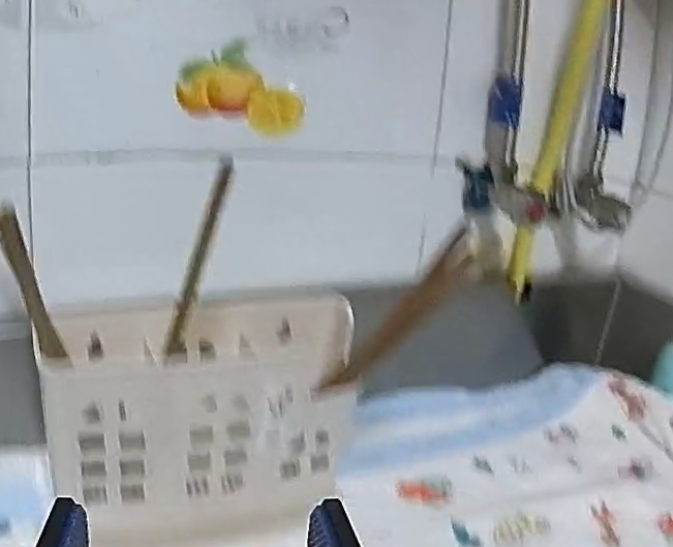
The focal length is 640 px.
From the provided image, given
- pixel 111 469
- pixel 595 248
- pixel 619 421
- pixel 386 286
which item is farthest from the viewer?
pixel 595 248

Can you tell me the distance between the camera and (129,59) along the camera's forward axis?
0.39 meters

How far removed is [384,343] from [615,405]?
380 mm

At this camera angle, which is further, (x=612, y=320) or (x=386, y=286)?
(x=612, y=320)

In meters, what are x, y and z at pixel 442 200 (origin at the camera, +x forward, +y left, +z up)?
(0.572, -0.097, 0.067)

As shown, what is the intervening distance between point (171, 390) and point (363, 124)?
27.8cm

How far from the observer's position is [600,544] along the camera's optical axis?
0.43 m

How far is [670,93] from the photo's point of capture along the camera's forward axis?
25.78 inches

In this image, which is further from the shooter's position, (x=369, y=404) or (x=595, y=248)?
(x=595, y=248)

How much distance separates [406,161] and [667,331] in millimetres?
377

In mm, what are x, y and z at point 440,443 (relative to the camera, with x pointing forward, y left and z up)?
(540, -95, -144)

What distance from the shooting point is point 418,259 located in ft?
1.91

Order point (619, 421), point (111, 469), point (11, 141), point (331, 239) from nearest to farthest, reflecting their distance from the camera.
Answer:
point (111, 469)
point (11, 141)
point (331, 239)
point (619, 421)

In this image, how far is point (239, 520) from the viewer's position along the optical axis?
38.2 centimetres

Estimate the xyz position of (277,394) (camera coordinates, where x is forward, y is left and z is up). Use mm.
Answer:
(356, 33, -68)

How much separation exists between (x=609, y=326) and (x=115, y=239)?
1.924ft

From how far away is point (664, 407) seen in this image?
22.99 inches

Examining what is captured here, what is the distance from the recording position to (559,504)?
0.48 meters

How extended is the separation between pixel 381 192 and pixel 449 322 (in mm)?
143

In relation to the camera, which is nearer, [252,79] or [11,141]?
[11,141]

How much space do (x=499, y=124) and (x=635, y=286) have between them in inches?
11.72

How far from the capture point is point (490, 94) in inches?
22.00

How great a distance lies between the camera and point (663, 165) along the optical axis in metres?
0.68
